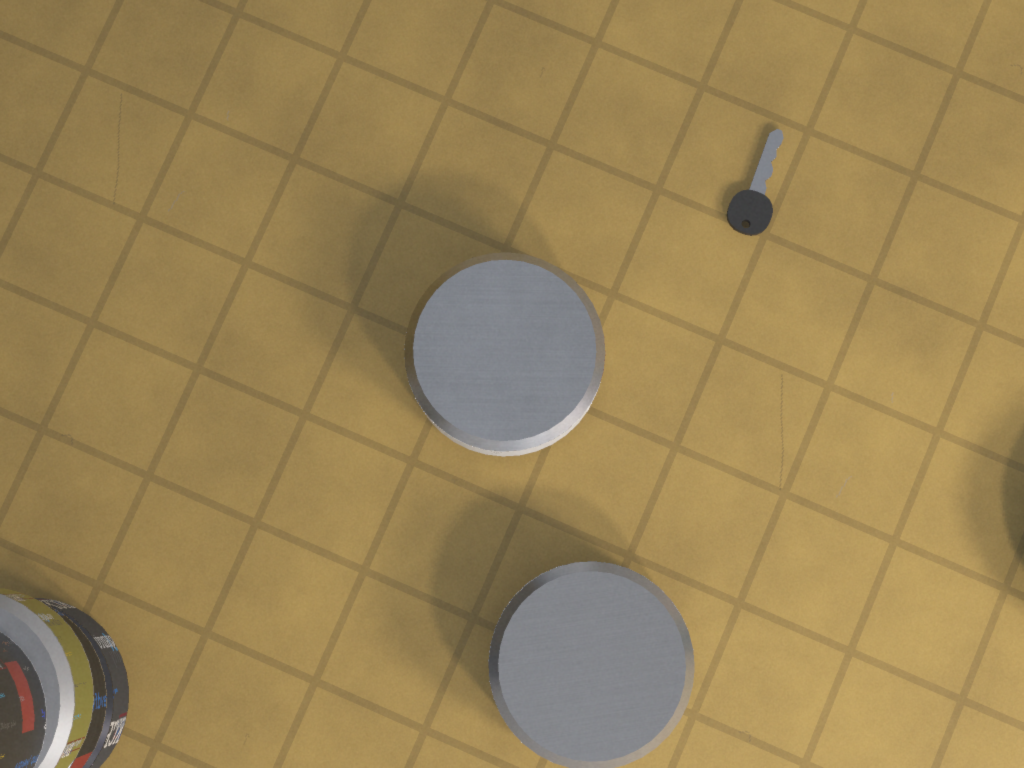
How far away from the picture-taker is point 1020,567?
0.686 m

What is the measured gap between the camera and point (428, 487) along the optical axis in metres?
0.691

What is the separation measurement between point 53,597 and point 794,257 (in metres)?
0.358

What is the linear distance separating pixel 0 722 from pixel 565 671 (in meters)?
0.228

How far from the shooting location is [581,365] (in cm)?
66.2

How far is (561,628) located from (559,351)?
11.5 centimetres

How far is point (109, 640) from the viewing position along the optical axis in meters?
0.673

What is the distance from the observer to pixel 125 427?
69.5 centimetres

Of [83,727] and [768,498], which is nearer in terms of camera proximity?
[83,727]

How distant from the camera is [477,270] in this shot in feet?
2.188

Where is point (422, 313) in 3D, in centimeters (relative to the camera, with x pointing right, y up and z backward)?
(-3.8, 3.0, -66.5)

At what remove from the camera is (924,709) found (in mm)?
679

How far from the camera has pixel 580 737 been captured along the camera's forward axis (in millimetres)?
643

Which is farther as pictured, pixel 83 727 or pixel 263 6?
pixel 263 6

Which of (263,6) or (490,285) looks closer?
(490,285)

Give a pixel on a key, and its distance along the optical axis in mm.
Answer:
[755, 197], 702 mm

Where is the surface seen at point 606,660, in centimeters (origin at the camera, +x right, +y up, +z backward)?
(3.9, -11.3, -64.7)

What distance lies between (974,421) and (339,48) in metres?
0.329
